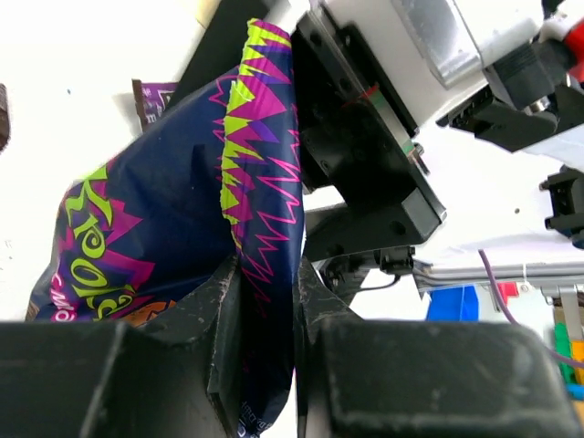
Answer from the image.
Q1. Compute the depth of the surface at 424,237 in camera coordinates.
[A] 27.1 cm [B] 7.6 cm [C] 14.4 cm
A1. C

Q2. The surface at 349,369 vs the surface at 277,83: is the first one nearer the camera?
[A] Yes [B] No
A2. A

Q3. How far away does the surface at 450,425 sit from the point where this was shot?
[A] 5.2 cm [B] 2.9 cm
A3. B

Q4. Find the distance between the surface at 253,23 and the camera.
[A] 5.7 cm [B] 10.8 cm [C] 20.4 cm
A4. B

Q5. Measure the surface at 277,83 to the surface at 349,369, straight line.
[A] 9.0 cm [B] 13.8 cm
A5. A

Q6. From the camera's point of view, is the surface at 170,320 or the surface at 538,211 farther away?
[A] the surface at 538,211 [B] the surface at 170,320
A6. A

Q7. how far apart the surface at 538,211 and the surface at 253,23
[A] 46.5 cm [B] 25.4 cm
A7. A

